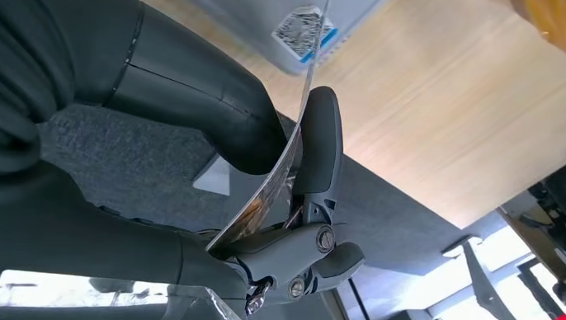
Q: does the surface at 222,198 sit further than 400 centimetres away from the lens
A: nope
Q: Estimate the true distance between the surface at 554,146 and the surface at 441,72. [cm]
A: Looks like 26.4 centimetres.
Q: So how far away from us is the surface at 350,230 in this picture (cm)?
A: Approximately 227.4 centimetres.
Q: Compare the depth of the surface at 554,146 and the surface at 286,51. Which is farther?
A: The more distant is the surface at 554,146.
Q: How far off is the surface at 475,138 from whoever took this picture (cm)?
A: Close to 34.1 centimetres.
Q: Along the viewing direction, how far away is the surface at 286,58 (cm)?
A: 16.6 centimetres.
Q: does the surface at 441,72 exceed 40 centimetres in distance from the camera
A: nope
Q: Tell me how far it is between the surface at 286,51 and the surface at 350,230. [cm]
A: Just about 221.2 centimetres.
